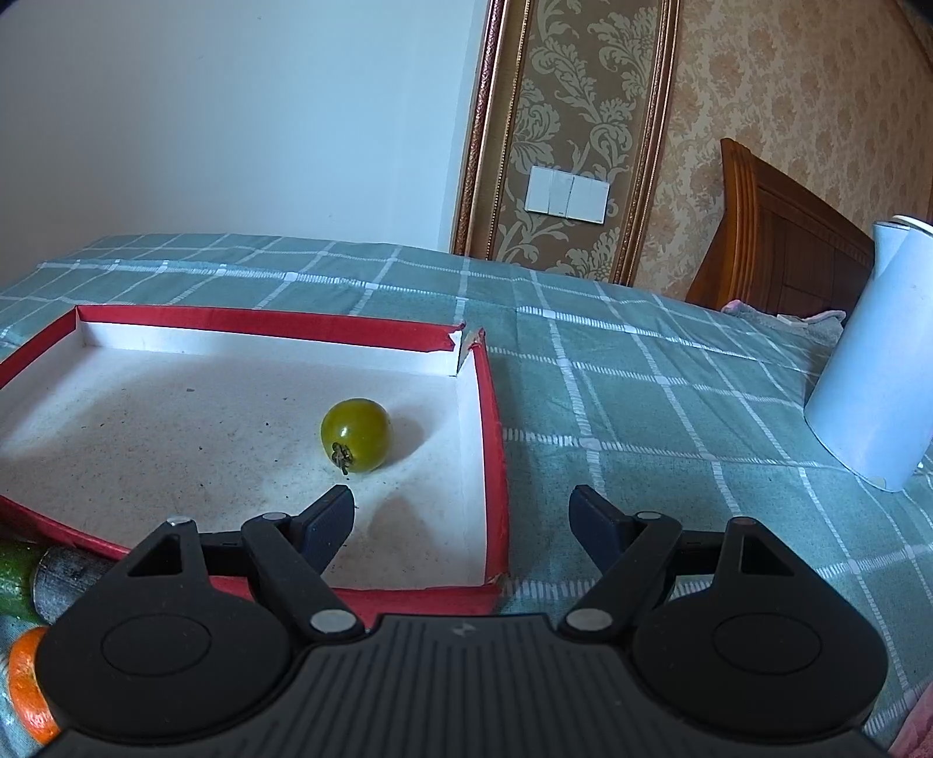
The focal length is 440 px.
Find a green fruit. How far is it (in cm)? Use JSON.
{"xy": [354, 427], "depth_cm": 18.9}
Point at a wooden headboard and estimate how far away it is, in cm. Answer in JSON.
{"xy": [782, 253], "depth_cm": 88.7}
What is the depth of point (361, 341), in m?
0.28
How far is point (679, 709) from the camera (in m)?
0.04
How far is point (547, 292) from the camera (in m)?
0.49
